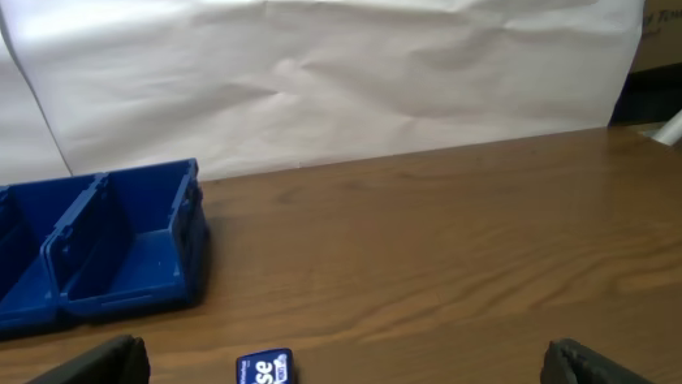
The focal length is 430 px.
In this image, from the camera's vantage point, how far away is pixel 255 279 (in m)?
0.40

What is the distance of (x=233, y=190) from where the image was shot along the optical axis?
57.8 cm

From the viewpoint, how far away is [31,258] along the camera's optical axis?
1.511 ft

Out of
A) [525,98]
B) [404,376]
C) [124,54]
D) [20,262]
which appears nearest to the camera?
[404,376]

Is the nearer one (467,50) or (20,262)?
(20,262)

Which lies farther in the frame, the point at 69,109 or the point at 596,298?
the point at 69,109

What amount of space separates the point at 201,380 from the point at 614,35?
675 mm

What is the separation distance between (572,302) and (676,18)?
591 mm

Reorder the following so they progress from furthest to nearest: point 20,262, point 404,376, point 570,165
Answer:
point 570,165
point 20,262
point 404,376

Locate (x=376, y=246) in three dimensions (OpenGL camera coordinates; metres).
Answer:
(0.037, -0.056, -0.434)

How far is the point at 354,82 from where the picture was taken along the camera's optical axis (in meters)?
0.58

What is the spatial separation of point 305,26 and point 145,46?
19.1 centimetres

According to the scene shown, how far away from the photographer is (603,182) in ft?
1.69

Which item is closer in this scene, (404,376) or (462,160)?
(404,376)

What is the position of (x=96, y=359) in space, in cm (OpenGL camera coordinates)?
(-4.5, -3.1, -7.8)

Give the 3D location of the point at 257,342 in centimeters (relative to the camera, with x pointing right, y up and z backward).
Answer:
(-6.6, -11.9, -33.1)

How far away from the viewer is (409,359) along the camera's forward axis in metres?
0.30

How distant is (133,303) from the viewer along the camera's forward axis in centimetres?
34.9

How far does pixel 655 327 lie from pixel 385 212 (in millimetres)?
272

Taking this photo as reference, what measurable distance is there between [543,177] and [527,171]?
0.079 feet

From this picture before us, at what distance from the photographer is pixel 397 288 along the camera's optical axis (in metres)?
0.37

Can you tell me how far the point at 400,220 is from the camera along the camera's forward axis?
0.47 metres

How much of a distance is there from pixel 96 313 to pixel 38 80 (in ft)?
1.07
